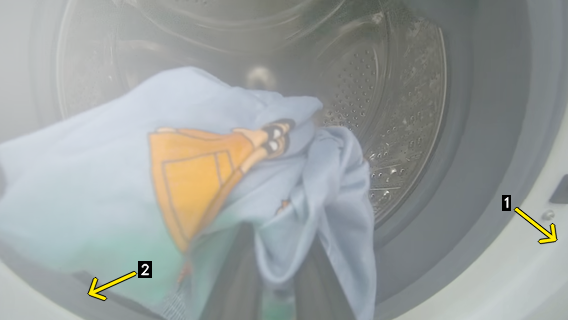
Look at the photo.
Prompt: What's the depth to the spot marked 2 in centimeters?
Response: 16.4 centimetres.

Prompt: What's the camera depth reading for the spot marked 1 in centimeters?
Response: 17.1 centimetres.

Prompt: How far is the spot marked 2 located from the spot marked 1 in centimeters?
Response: 34.3 centimetres.

